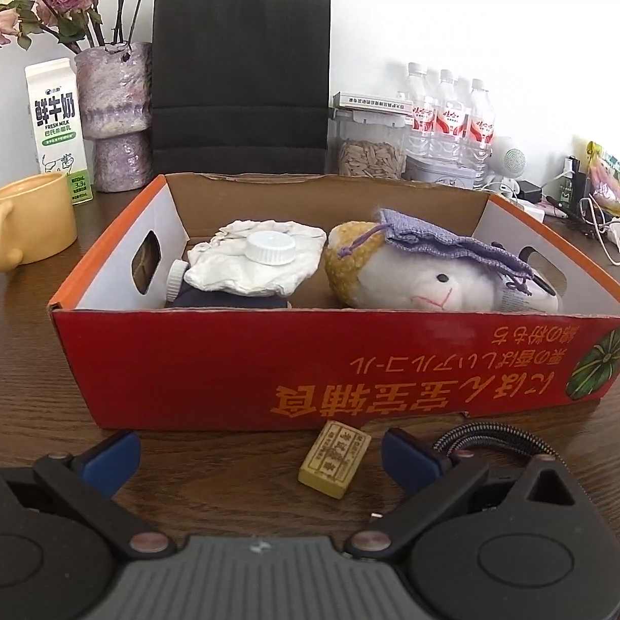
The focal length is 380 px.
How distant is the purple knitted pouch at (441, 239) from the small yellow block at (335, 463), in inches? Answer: I get 5.0 inches.
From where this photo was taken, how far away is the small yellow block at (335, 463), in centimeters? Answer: Somewhere near 14.7 centimeters.
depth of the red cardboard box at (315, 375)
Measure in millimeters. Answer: I'd say 147 millimeters.
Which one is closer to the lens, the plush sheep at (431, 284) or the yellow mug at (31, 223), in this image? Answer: The plush sheep is closer to the camera.
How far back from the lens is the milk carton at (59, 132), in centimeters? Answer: I'd say 41.5 centimeters.
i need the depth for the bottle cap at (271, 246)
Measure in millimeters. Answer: It's about 202 millimeters away.
